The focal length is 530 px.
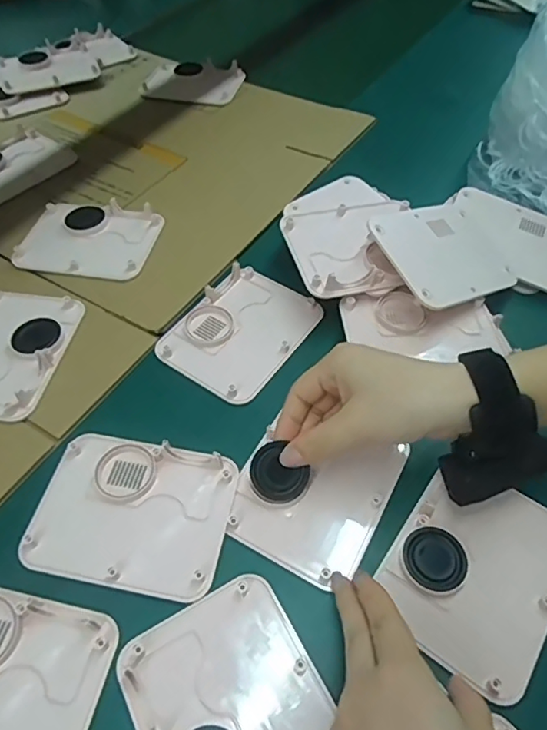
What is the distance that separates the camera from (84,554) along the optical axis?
1.093ft

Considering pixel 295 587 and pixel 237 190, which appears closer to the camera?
pixel 295 587

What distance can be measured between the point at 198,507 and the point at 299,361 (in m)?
0.139

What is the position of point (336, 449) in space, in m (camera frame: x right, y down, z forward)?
(0.039, 0.052, 0.326)

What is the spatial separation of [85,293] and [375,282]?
9.95 inches

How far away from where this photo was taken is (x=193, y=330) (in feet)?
1.460

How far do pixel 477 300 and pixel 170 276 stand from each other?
271 millimetres

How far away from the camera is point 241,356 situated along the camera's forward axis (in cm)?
42.9

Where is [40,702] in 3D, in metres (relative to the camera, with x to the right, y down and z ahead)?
(-0.127, 0.184, 0.287)

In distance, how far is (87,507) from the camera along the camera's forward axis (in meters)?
0.353

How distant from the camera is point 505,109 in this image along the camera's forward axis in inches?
21.92

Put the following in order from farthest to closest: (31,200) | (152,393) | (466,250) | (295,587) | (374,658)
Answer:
(31,200)
(466,250)
(152,393)
(295,587)
(374,658)

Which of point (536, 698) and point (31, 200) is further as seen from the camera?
point (31, 200)

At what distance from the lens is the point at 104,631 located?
1.004 ft

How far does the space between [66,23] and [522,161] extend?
899 mm

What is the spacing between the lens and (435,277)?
417 mm

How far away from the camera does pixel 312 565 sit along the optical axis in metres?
0.332

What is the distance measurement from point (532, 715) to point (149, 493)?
257mm

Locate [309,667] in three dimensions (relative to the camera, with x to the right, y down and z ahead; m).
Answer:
(0.021, 0.171, 0.297)

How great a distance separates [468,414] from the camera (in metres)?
0.294

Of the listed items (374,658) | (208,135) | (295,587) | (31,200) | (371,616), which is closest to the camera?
(374,658)

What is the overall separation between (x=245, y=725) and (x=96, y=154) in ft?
1.883

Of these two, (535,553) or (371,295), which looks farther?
(371,295)
